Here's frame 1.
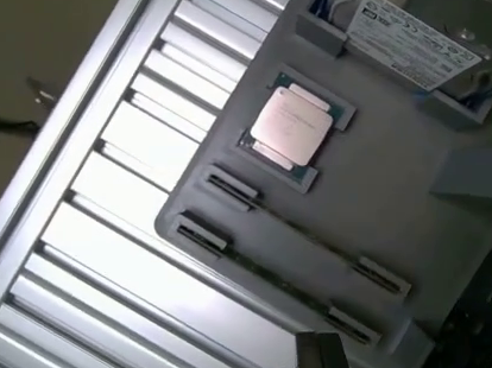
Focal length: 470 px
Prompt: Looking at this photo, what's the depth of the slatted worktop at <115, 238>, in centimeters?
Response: Roughly 32.5 cm from the viewpoint.

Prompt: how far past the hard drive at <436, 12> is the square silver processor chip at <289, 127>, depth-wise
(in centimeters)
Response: Close to 10.3 cm.

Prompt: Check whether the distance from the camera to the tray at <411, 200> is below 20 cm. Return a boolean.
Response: False

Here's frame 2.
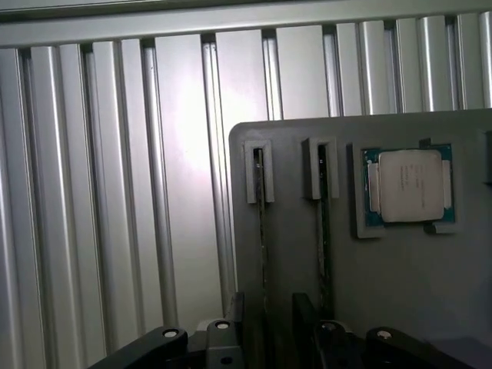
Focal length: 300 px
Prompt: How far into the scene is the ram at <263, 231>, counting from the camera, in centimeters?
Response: I'd estimate 18.6 cm.

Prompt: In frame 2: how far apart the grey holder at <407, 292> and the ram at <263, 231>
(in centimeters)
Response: About 10.0 cm.

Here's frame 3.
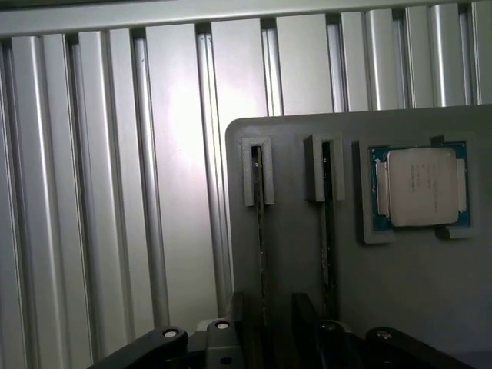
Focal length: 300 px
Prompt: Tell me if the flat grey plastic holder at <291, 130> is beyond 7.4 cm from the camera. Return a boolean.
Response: True

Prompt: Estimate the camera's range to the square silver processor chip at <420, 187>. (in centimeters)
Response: The camera is 16.2 cm from the square silver processor chip at <420, 187>.

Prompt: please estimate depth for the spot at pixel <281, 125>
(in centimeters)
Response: Roughly 17.5 cm from the viewpoint.

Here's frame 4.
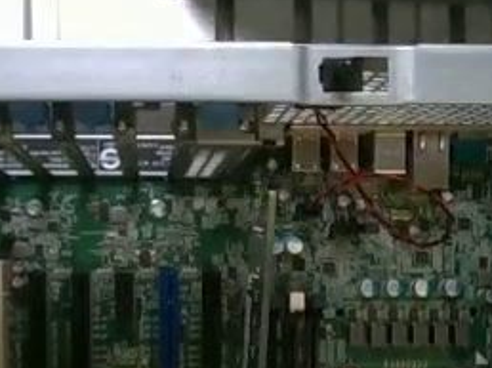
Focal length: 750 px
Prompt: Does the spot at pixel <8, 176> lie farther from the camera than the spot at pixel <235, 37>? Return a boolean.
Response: False

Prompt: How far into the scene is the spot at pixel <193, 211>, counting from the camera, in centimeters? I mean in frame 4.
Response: 36.4 cm or so.

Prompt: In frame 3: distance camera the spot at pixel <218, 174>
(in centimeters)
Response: 18.6 cm from the camera.

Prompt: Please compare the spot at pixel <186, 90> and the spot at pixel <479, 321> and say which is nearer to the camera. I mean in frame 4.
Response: Looks like the spot at pixel <186, 90>.

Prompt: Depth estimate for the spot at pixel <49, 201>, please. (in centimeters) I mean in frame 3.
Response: It's roughly 18.5 cm from the lens.

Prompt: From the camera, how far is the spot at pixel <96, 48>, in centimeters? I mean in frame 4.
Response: It's roughly 21.2 cm from the lens.

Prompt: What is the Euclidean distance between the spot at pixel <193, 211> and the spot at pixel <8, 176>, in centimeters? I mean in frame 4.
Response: Around 8.8 cm.

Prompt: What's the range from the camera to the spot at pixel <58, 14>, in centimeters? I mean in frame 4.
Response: Close to 38.5 cm.

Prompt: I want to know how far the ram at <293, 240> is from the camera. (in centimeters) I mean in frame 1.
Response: I'd estimate 30.6 cm.

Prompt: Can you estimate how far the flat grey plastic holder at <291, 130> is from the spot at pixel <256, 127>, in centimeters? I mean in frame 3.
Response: Looks like 2.0 cm.

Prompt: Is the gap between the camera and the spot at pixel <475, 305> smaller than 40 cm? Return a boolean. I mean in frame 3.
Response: True

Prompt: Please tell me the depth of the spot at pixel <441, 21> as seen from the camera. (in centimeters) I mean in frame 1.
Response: About 19.6 cm.

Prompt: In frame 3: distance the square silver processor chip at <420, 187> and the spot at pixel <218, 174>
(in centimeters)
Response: Best guess: 11.4 cm.

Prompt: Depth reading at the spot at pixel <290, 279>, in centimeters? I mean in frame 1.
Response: Approximately 30.6 cm.

